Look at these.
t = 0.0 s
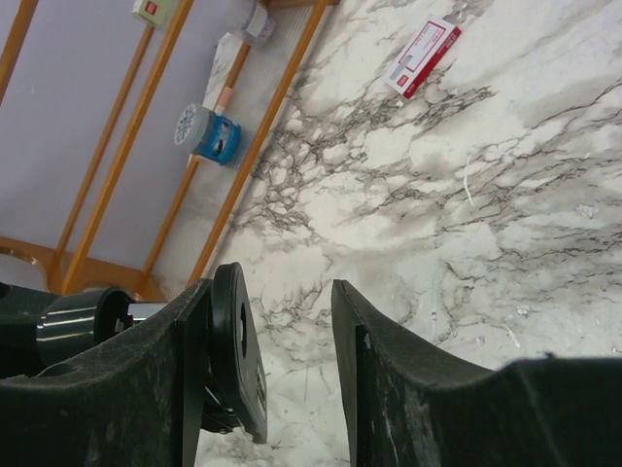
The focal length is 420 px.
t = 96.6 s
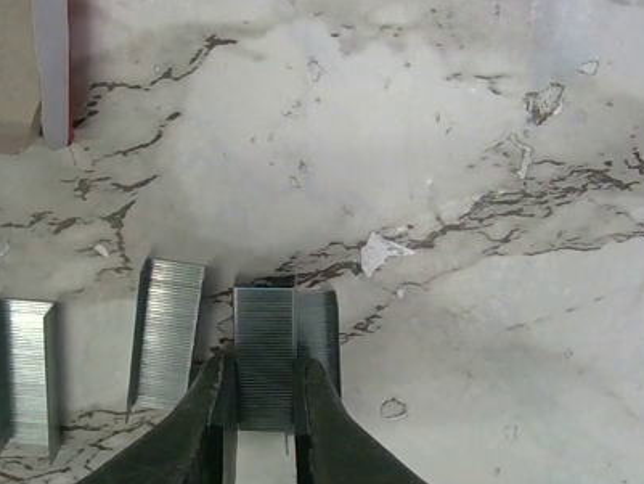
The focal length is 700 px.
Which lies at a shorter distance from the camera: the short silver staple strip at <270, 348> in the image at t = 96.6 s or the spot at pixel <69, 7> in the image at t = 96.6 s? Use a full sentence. Comparing the short silver staple strip at <270, 348> in the image at t = 96.6 s with the spot at pixel <69, 7> in the image at t = 96.6 s, the nearer to the camera is the spot at pixel <69, 7> in the image at t = 96.6 s.
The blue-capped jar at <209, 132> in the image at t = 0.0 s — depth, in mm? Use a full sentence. From the lens, the blue-capped jar at <209, 132> in the image at t = 0.0 s is about 547 mm away.
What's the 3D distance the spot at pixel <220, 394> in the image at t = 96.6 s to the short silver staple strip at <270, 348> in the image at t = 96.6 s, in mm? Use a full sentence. The estimated distance from the short silver staple strip at <270, 348> in the image at t = 96.6 s to the spot at pixel <220, 394> in the image at t = 96.6 s is 30 mm.
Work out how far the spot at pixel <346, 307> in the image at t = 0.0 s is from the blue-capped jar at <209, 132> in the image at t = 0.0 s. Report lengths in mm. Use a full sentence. Between the spot at pixel <346, 307> in the image at t = 0.0 s and the blue-capped jar at <209, 132> in the image at t = 0.0 s, the distance is 479 mm.
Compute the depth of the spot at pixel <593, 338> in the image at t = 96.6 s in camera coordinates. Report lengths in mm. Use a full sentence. The image puts the spot at pixel <593, 338> in the image at t = 96.6 s at a depth of 154 mm.
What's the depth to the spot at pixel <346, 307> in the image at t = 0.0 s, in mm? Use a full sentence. Relative to the camera, the spot at pixel <346, 307> in the image at t = 0.0 s sits at a depth of 116 mm.
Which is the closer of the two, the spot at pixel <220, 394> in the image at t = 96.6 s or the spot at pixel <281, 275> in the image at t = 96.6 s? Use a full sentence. Comparing the spot at pixel <220, 394> in the image at t = 96.6 s and the spot at pixel <281, 275> in the image at t = 96.6 s, the smaller distance from the camera belongs to the spot at pixel <220, 394> in the image at t = 96.6 s.
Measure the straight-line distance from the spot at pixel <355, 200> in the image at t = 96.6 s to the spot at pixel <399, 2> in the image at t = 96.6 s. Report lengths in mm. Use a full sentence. The Euclidean distance from the spot at pixel <355, 200> in the image at t = 96.6 s to the spot at pixel <399, 2> in the image at t = 96.6 s measures 37 mm.
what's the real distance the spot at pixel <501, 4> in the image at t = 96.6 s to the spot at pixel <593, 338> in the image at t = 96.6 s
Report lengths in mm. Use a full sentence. The spot at pixel <593, 338> in the image at t = 96.6 s lies at a distance from the spot at pixel <501, 4> in the image at t = 96.6 s of about 74 mm.
